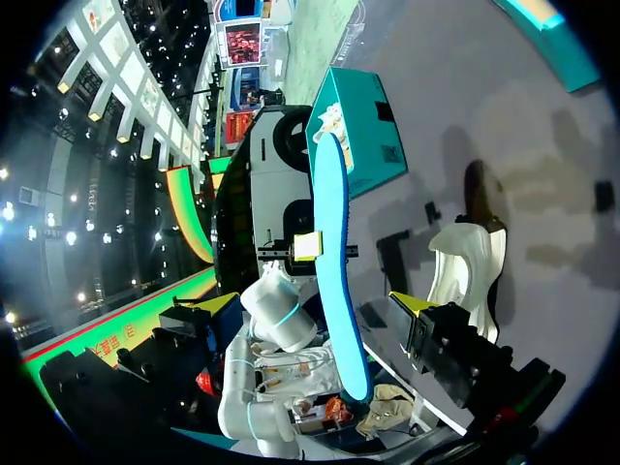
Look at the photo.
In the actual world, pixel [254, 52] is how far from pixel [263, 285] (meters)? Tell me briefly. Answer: Pixel [263, 285] lies at a distance from pixel [254, 52] of about 7.73 meters.
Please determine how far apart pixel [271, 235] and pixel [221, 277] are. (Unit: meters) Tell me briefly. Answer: The 3D distance between pixel [271, 235] and pixel [221, 277] comes to 0.95 meters.
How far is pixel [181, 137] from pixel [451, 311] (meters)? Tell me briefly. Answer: Pixel [181, 137] and pixel [451, 311] are 8.11 meters apart.
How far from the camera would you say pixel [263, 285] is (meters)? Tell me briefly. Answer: In camera coordinates, pixel [263, 285] has a depth of 0.41 meters.
